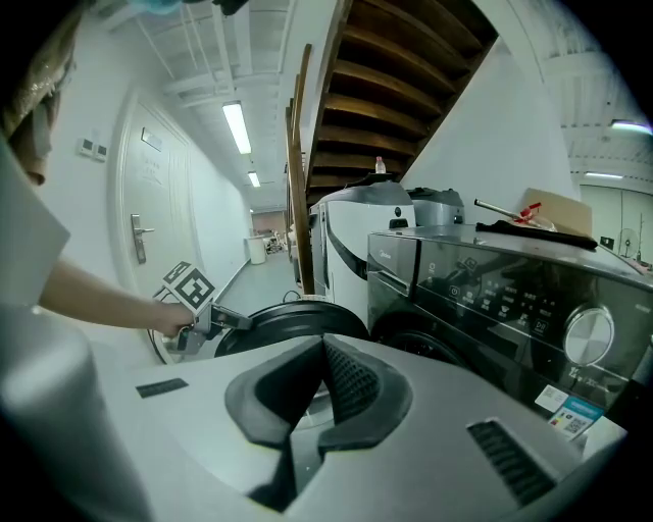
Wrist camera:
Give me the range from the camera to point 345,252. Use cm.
79.9 cm

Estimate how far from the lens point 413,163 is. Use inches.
58.9 in

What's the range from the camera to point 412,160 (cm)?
147.3 cm

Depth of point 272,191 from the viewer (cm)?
383.6 cm

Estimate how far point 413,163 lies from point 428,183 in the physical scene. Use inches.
12.4 in

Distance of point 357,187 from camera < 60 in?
yes

